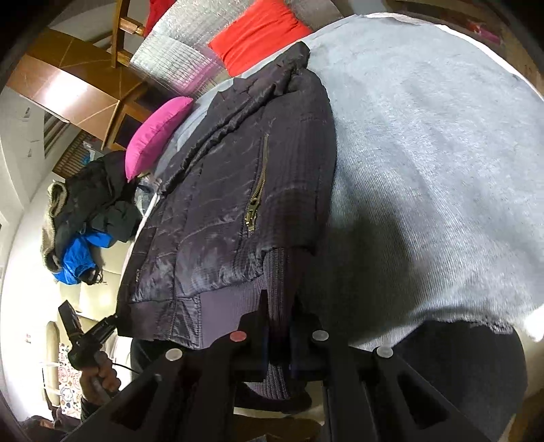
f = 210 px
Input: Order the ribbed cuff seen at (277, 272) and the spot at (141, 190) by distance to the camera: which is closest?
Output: The ribbed cuff seen at (277, 272).
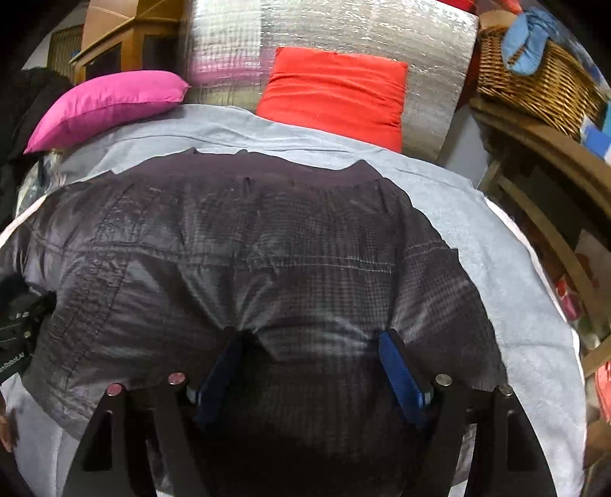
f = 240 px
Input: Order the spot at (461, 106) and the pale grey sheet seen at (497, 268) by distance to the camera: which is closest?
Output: The pale grey sheet seen at (497, 268).
